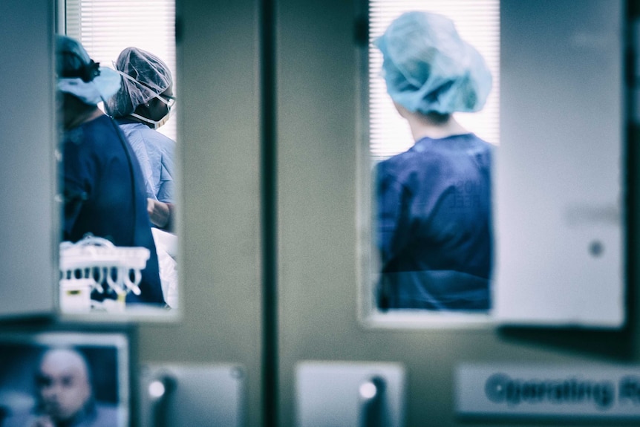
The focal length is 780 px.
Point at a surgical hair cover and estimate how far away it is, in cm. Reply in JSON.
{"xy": [432, 65], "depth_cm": 194.4}
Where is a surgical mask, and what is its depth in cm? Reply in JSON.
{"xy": [162, 120], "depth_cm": 251.0}
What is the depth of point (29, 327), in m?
1.674
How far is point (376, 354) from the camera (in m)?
1.622
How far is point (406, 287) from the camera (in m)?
1.763
